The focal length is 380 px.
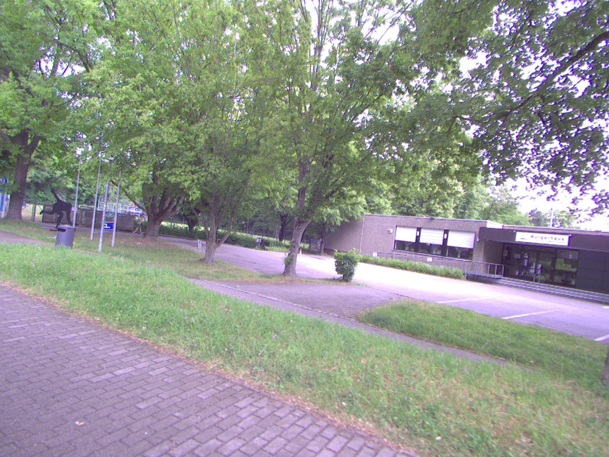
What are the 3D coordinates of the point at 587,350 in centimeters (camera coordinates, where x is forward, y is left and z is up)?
(949, -712, -295)

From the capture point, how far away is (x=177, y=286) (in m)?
6.52

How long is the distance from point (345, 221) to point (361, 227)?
213 cm

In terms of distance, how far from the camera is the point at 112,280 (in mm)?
6078

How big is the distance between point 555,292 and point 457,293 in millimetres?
9157

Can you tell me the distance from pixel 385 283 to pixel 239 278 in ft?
29.8

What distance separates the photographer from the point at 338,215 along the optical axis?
116ft

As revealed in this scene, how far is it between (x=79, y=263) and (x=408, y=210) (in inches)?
2333

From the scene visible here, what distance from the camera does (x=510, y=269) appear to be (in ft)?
102

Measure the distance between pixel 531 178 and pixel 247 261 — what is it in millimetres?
15738

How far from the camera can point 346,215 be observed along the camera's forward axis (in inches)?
1556

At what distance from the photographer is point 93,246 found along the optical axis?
18.1m

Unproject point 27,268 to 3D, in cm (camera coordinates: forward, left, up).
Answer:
(627, 469, -65)

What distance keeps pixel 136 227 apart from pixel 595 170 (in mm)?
36884

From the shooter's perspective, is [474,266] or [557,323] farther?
[474,266]

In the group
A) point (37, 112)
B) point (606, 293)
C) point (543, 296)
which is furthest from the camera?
point (606, 293)

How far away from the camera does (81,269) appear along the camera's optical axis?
6656 millimetres

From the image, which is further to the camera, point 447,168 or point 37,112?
point 37,112

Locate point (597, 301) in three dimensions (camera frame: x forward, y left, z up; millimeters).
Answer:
(21982, -17015, -4059)

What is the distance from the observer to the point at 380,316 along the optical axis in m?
10.2

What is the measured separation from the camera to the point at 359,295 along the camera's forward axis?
13.9 meters

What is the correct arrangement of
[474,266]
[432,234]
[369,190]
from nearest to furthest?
[369,190] < [474,266] < [432,234]
